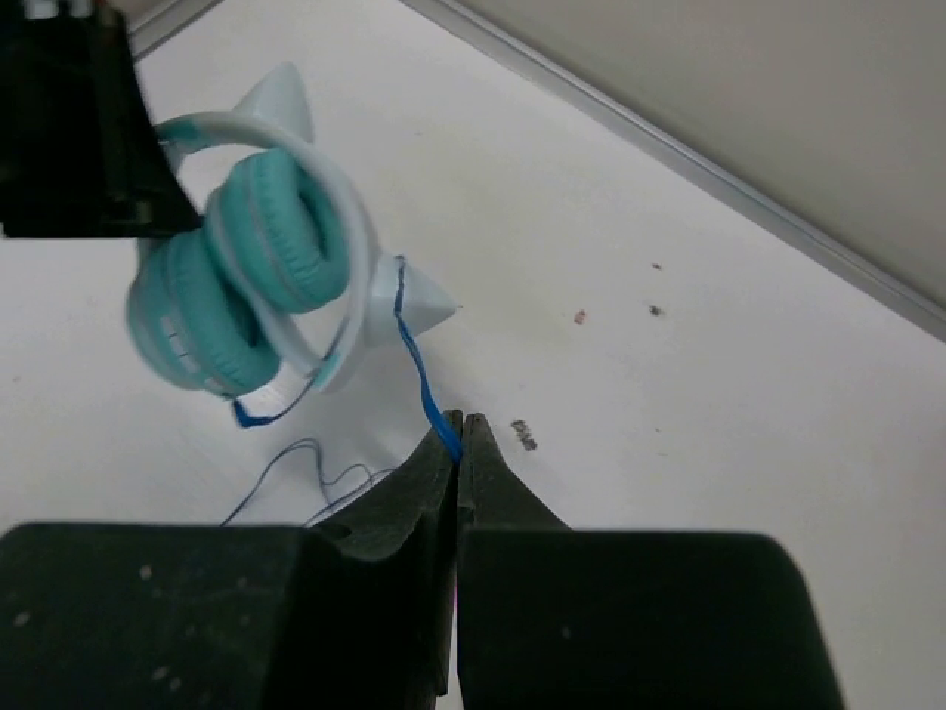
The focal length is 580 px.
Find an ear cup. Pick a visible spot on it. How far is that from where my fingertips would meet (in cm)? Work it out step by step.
Where the fingertips would meet: pixel (463, 425), depth ~ 14.9 cm
Ear cup: pixel (284, 235), depth ~ 27.9 cm
Ahead = object depth - fingertip depth = 27.9 - 14.9 = 13.0 cm
Right of the fingertips ~ -9.1 cm
Down from the fingertips ~ -7.4 cm
Straight-line distance = sqrt(ahead**2 + right**2 + down**2) = sqrt(13.0**2 + (-9.1)**2 + (-7.4)**2) = 17.5 cm
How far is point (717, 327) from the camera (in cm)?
52.3
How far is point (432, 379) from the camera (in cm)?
49.0
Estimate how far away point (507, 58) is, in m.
0.623
